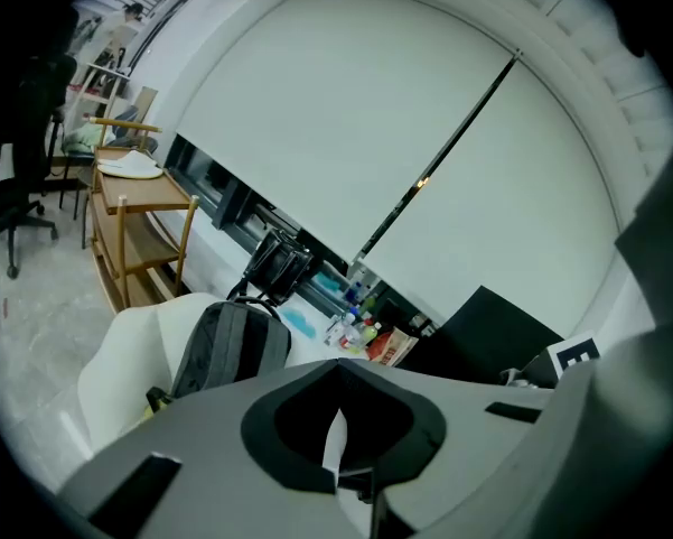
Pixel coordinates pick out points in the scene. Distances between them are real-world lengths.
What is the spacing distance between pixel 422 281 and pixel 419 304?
116 mm

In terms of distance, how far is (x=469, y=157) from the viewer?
1.816 ft

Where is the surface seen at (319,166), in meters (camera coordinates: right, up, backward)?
(-0.078, 0.467, -0.698)

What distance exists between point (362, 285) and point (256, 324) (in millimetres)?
857

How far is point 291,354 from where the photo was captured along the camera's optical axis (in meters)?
0.552

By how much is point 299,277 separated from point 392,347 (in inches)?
23.18

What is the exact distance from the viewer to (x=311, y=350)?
0.620m

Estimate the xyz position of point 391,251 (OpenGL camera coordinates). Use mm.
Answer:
(245, 81, -733)

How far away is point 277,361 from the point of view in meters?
0.399

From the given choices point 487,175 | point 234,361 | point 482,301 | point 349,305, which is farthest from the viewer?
point 349,305

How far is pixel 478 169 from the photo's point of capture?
558 mm

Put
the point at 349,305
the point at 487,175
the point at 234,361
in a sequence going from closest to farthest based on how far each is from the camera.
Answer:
the point at 234,361 < the point at 487,175 < the point at 349,305

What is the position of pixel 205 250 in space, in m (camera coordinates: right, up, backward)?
(-0.685, 0.100, -0.762)

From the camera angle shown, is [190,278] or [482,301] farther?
[190,278]

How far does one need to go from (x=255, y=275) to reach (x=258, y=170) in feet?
1.742

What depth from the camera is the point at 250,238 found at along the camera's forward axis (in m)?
1.033

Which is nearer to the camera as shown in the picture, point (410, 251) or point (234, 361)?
point (234, 361)

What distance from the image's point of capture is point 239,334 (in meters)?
0.367

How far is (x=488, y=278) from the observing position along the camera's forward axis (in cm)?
66.5

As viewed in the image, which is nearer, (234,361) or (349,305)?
(234,361)

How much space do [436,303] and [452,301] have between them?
90mm

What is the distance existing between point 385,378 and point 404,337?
33.34 inches

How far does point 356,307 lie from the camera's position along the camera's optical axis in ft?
4.032
